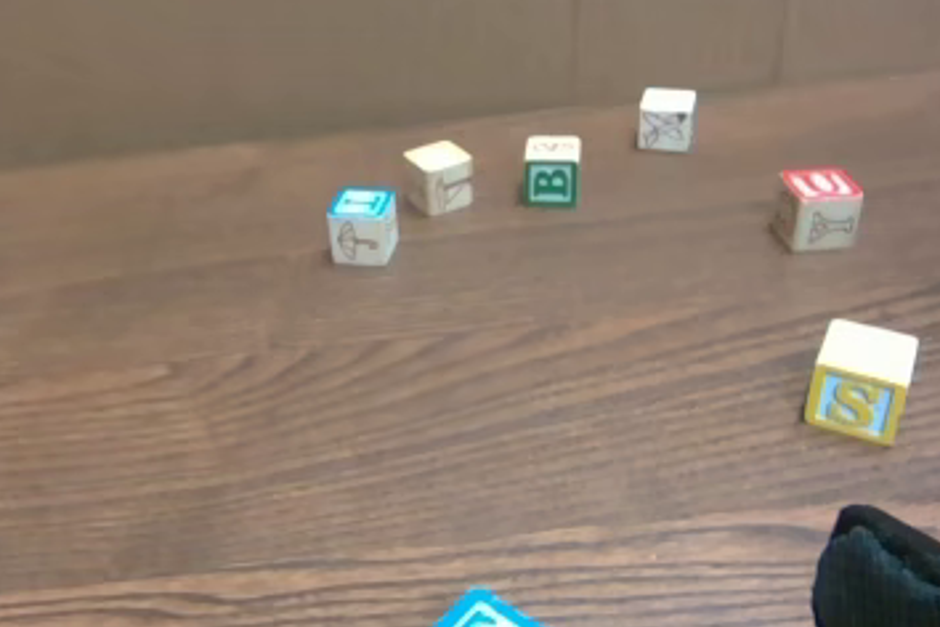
<question>If someone named the wrong side of the pale cube at pixel (816, 216) for the green-marked cube at pixel (550, 150) from the camera's view, which side would the error say: right or left?</question>
<answer>right</answer>
<question>If this photo were flipped left to right, would the green-marked cube at pixel (550, 150) appear to the right or left of the pale cube at pixel (816, 216)?</question>
<answer>right</answer>
